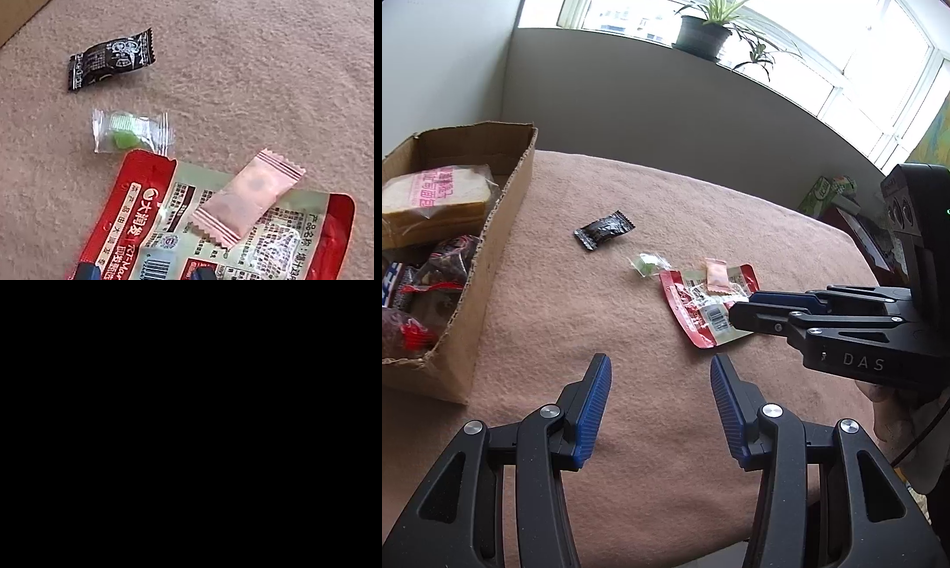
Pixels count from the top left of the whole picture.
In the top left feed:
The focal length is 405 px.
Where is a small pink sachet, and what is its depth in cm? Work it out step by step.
Pixel: (249, 195)
Edge pixels: (231, 180), (264, 213)
Span in pixels = √((264 − 231)² + (213 − 180)²) = 47 px
True span ≈ 1.8 cm
Distance = focal length × true span / span in pixels = 405 × 1.8 / 47 = 15.5 cm
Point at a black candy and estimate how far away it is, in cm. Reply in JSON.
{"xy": [113, 59], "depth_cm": 20.7}
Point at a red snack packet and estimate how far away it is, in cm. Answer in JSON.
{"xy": [222, 252], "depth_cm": 14.0}
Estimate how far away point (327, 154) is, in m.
0.163
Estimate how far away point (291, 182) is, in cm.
15.2
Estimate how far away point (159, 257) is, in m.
0.148
